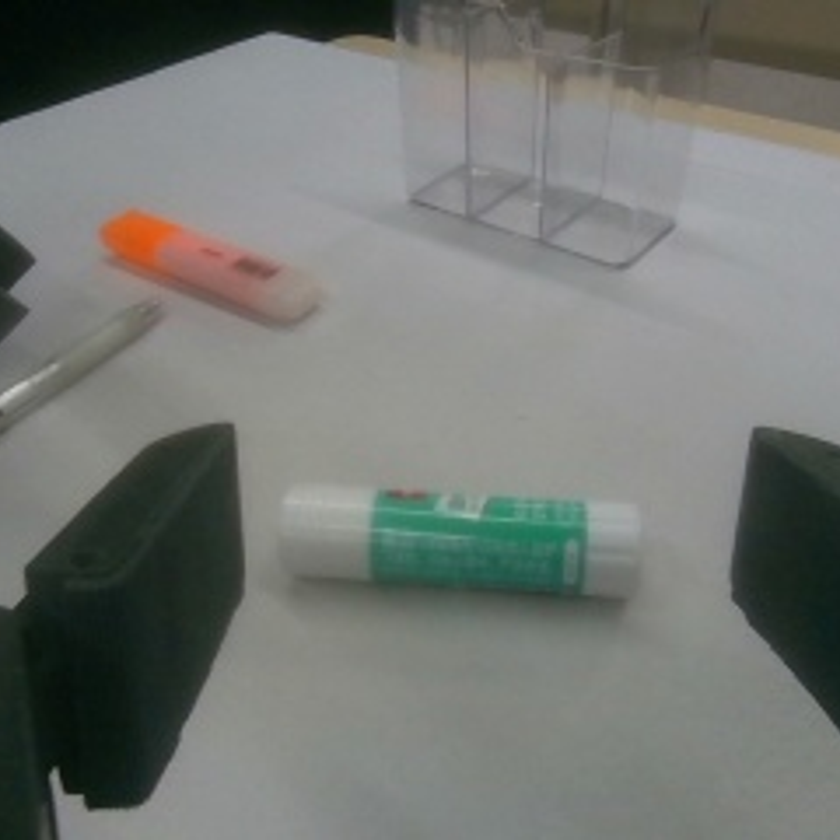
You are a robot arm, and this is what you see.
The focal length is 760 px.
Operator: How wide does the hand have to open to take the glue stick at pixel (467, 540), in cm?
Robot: Around 2.4 cm across.
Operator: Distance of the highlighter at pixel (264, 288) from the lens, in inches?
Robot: About 12.4 in.
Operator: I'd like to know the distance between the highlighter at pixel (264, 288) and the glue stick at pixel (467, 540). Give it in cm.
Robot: Around 16.4 cm.
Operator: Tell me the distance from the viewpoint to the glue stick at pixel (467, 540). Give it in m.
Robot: The depth is 0.199 m.
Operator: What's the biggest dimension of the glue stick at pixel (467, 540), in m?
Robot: Looks like 0.094 m.
